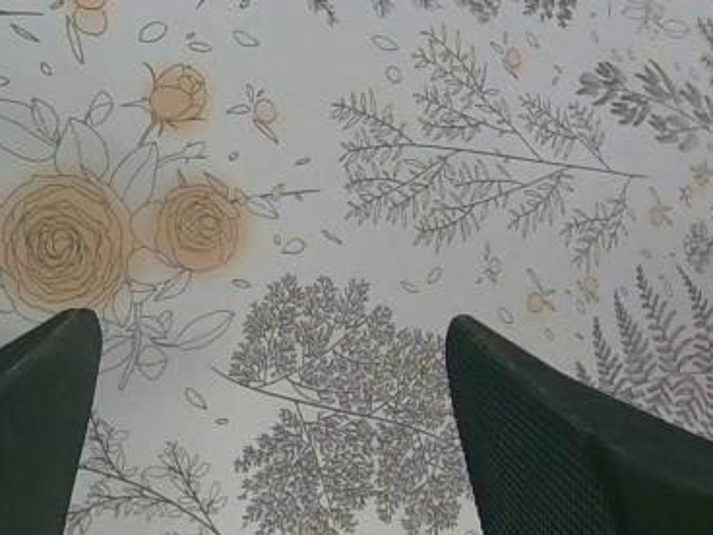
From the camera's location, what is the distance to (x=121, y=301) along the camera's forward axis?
0.687ft

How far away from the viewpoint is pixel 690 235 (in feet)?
1.22

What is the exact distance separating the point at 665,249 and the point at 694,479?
1.002 ft

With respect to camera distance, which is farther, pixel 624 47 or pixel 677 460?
pixel 624 47

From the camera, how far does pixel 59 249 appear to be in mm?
199

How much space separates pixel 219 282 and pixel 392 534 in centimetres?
10.8

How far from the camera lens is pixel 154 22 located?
216mm

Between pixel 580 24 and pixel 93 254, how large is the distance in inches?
9.08

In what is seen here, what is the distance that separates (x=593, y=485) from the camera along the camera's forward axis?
0.08 meters

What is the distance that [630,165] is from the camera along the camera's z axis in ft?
1.14

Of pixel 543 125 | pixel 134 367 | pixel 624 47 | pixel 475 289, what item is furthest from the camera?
pixel 624 47

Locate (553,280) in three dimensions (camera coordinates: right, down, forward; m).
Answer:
(0.078, 0.005, 0.315)

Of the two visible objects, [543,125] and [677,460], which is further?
[543,125]

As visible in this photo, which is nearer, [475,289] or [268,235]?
[268,235]

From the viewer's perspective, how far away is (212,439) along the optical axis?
0.23 metres

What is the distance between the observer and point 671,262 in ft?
1.19

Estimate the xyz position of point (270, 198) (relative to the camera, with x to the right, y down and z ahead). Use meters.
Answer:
(-0.027, -0.022, 0.239)

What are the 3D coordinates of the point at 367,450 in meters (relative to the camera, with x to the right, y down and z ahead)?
(0.003, 0.061, 0.259)

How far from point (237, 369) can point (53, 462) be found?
0.11m

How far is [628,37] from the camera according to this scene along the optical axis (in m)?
0.35

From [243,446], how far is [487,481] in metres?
0.12

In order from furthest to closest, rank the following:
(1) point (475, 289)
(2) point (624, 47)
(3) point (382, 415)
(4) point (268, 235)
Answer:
(2) point (624, 47) → (1) point (475, 289) → (3) point (382, 415) → (4) point (268, 235)

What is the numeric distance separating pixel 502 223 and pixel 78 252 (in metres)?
0.16
